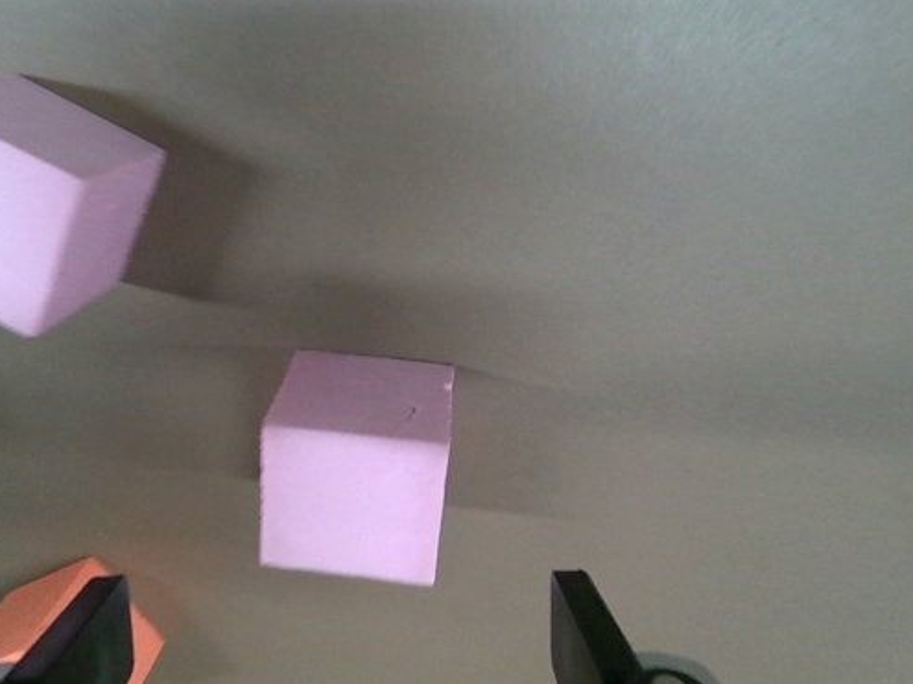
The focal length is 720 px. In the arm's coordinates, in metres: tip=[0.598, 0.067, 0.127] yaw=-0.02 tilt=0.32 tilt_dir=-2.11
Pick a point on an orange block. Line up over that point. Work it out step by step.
Orange block: at (26, 613)
Where the gripper would land: (413, 345)
Offset right in the image ≈ -0.176 m
Offset up in the image ≈ -0.133 m
Image right, in the arm's axes = (cos(yaw), sin(yaw)) = (cos(-0.02), sin(-0.02)) = (1.000, -0.020)
Image up, in the arm's axes = (-sin(yaw), cos(yaw)) = (0.020, 1.000)
Move = offset right * image right + offset up * image up = -0.176 * (1.000, -0.020) + (-0.133) * (0.020, 1.000) = (-0.179, -0.129) m
Goal = tip + move = (0.598, 0.067) + (-0.179, -0.129) = (0.419, -0.062) m
Length of the move = sqrt((-0.179)^2 + (-0.129)^2) = 0.221 m
Already lined up (within 0.02 m)? 0.221 >= 0.02, so no
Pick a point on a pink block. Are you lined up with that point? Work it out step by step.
Pink block: at (10, 198)
Where the gripper would land: (413, 345)
Offset right in the image ≈ -0.122 m
Offset up in the image ≈ 0.070 m
Image right, in the arm's axes = (cos(yaw), sin(yaw)) = (cos(-0.02), sin(-0.02)) = (1.000, -0.020)
Image up, in the arm's axes = (-sin(yaw), cos(yaw)) = (0.020, 1.000)
Move = offset right * image right + offset up * image up = -0.122 * (1.000, -0.020) + 0.070 * (0.020, 1.000) = (-0.121, 0.072) m
Goal = tip + move = (0.598, 0.067) + (-0.121, 0.072) = (0.477, 0.139) m
Length of the move = sqrt((-0.121)^2 + 0.072^2) = 0.141 m
Lined up (within 0.02 m)? 0.141 >= 0.02, so no
